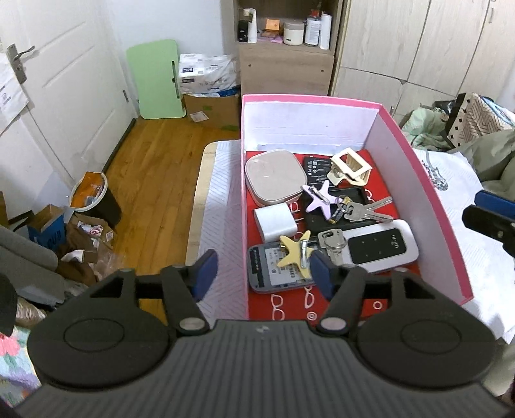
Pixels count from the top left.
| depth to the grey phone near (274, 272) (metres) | 0.240 |
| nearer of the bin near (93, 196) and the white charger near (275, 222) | white charger |
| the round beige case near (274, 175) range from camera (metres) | 0.300 |
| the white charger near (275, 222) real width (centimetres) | 4.3 |
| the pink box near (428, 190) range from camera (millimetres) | 216 |
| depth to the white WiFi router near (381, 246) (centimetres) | 23.7 |
